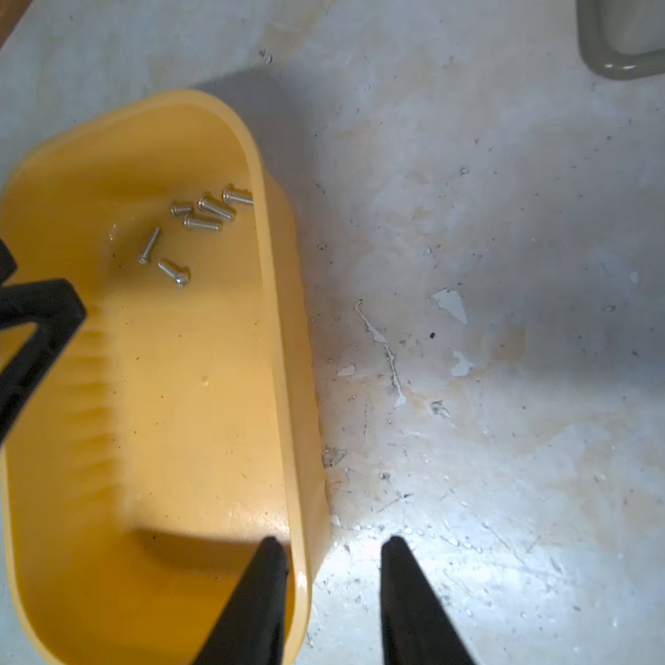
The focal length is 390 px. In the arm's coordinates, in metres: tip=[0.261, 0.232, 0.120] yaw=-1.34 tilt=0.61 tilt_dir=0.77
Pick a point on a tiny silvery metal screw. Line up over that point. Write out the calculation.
Tiny silvery metal screw: at (178, 275)
Spot straight below the gripper: (391, 458)
Offset right in the image ≈ -0.128 m
Offset up in the image ≈ 0.096 m
Image right, in the arm's axes = (cos(yaw), sin(yaw)) = (cos(-1.34), sin(-1.34)) = (0.229, -0.973)
Image up, in the arm's axes = (-sin(yaw), cos(yaw)) = (0.973, 0.229)
Move = offset right × image right + offset up × image up = -0.128 × (0.229, -0.973) + 0.096 × (0.973, 0.229) = (0.064, 0.147) m
New position = tip + move = (0.261, 0.232) + (0.064, 0.147) = (0.325, 0.379) m
Distance to move = √(0.064² + 0.147²) = 0.160 m
Already lined up (within 0.02 m)? 0.160 ≥ 0.02, so no
